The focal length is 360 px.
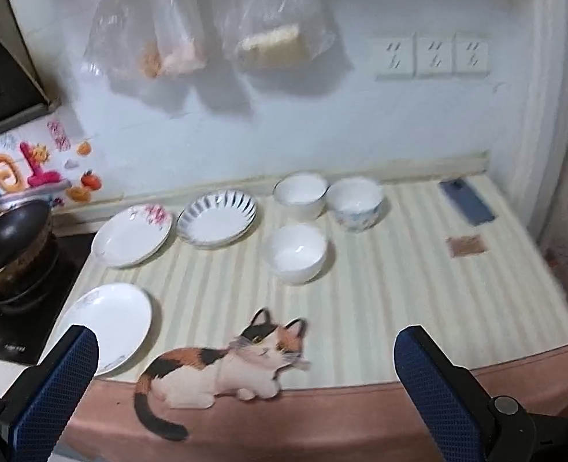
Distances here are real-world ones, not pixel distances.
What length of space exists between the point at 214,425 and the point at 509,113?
0.882m

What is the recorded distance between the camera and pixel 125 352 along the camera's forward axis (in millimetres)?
562

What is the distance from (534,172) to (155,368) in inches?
33.47

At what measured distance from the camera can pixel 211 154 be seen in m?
0.785

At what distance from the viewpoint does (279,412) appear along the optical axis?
0.462 meters

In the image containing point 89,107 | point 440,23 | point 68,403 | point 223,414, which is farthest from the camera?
point 89,107

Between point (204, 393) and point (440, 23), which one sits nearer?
point (204, 393)

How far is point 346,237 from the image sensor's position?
0.699 metres

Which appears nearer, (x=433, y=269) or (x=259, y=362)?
(x=259, y=362)

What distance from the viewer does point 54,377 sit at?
0.078 metres

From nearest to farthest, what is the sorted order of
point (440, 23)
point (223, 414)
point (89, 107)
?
1. point (223, 414)
2. point (440, 23)
3. point (89, 107)

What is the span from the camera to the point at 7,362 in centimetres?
54.8

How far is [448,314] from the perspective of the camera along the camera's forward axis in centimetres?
53.6

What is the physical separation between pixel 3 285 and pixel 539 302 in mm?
1048

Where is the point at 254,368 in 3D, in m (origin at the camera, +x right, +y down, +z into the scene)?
(-0.042, 0.210, 0.518)

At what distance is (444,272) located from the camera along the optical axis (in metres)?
0.601

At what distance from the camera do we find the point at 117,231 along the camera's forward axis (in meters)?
0.813

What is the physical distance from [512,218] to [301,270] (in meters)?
0.484

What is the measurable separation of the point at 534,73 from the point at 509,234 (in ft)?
1.099

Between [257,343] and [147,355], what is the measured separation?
193 mm

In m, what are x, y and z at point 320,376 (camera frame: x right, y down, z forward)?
(0.057, 0.214, 0.496)

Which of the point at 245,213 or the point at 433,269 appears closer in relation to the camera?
the point at 433,269

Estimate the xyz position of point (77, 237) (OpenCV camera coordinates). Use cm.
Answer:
(-54.0, 2.0, 83.0)
